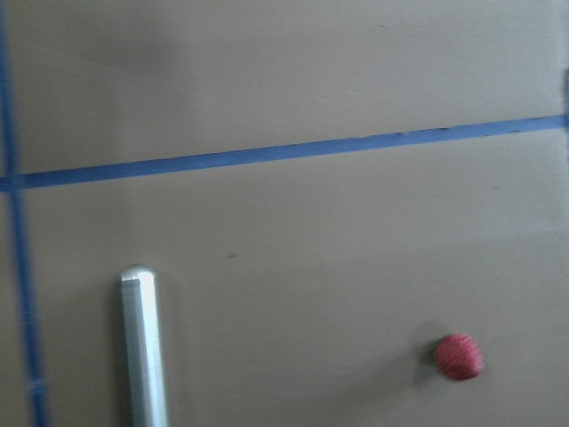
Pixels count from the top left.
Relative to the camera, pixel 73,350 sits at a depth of 27.5 cm.
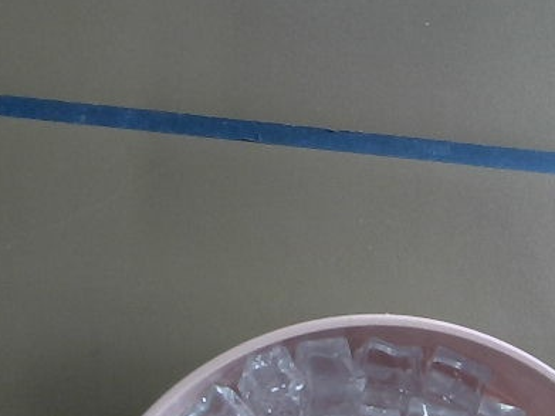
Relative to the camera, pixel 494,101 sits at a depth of 30.4 cm.
